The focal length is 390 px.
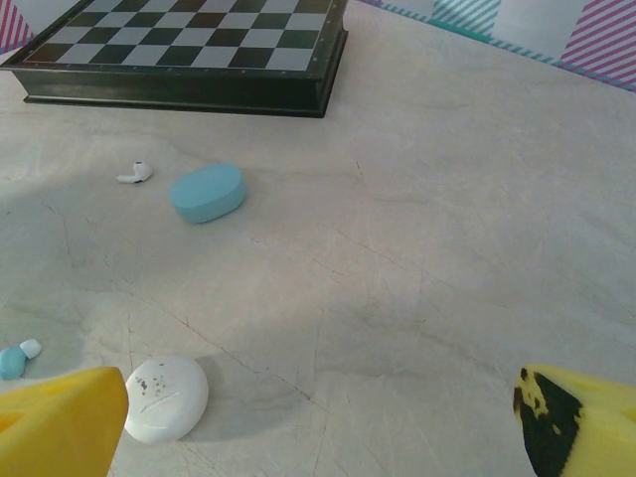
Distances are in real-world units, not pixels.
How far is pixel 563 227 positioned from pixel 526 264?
0.164 ft

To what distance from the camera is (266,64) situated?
38.3 cm

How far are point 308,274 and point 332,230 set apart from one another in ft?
0.144

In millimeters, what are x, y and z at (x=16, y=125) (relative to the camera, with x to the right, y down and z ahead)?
(-326, -125, 424)

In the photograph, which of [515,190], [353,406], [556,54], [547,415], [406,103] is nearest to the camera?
[547,415]

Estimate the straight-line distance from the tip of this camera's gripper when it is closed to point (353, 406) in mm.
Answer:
148

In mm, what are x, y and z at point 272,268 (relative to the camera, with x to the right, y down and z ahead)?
(-30, 21, 287)

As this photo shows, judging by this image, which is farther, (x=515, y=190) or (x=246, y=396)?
(x=515, y=190)

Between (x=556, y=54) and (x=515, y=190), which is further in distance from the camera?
(x=556, y=54)

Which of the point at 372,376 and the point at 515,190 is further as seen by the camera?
the point at 515,190

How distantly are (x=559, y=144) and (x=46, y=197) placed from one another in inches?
18.30

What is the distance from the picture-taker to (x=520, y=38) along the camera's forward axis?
1.504 ft

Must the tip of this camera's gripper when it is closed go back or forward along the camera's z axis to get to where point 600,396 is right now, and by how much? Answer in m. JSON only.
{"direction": "back", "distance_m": 0.020}

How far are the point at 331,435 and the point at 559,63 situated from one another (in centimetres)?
47.1

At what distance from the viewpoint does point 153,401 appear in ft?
0.703

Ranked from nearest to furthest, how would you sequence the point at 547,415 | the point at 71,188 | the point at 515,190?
1. the point at 547,415
2. the point at 515,190
3. the point at 71,188

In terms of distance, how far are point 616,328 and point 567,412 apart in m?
0.219

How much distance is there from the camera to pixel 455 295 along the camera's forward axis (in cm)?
26.3

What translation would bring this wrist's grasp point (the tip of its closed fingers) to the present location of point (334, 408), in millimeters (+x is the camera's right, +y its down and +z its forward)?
(11, 63, 132)

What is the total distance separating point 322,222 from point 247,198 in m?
0.070

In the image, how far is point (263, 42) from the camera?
0.411m

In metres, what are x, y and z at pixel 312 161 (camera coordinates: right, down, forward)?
(-0.001, -0.071, 0.354)

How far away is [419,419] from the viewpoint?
8.60 inches

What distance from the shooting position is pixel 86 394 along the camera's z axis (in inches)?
3.12

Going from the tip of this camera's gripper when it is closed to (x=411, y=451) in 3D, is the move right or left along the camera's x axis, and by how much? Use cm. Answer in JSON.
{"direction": "right", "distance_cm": 5.2}

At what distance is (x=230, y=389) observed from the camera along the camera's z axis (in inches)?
9.32

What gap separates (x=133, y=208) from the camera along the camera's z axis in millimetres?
335
